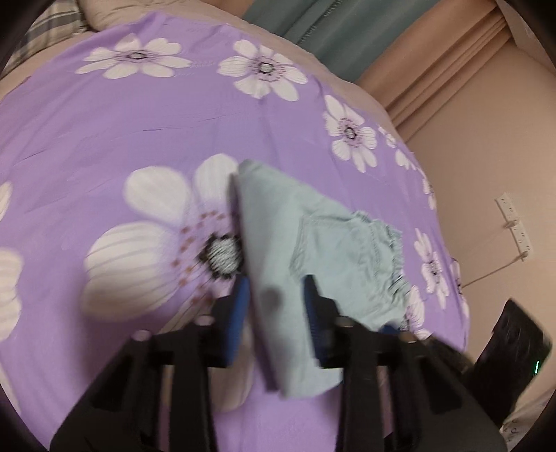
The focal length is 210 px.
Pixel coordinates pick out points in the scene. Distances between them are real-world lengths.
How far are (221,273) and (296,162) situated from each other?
0.750 ft

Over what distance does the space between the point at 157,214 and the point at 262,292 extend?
111 millimetres

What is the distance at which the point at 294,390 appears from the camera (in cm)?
12.5

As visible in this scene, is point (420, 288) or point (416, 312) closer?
point (416, 312)

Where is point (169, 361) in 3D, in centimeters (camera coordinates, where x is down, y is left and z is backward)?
(5.3, 4.3, -6.3)

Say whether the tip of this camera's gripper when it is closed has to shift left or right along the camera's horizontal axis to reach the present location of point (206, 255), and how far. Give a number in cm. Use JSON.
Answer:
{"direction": "left", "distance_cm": 6.1}

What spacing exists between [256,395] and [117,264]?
0.145 meters

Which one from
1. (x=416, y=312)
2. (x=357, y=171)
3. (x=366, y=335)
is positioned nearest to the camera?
(x=366, y=335)

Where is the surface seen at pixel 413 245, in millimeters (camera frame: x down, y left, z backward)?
(49, -344, -466)

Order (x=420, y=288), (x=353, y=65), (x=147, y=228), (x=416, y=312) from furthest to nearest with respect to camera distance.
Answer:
(x=353, y=65), (x=420, y=288), (x=416, y=312), (x=147, y=228)

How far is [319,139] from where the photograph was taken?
0.435 m

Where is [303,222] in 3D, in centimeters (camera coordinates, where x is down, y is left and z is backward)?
(-0.4, -2.2, -19.2)

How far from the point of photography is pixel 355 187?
1.375 ft

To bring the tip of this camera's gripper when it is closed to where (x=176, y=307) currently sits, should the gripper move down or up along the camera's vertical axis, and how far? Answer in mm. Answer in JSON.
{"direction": "down", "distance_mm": 24}

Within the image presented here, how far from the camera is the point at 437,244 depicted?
61.2 centimetres

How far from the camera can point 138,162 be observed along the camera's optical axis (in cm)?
17.4

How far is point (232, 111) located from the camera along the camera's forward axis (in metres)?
0.317

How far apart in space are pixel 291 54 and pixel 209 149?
84.0cm

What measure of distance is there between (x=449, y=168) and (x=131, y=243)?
1736mm

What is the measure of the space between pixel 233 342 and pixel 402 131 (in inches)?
73.66

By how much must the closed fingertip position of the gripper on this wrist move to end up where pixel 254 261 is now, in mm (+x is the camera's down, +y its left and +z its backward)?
(-7, 20, -41)

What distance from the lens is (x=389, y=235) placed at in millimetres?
267

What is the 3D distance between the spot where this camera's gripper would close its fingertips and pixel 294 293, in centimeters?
3.7

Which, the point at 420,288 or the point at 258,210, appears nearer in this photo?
the point at 258,210

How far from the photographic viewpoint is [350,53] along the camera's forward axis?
93.9 centimetres

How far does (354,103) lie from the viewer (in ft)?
2.660

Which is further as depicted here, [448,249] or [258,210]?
[448,249]
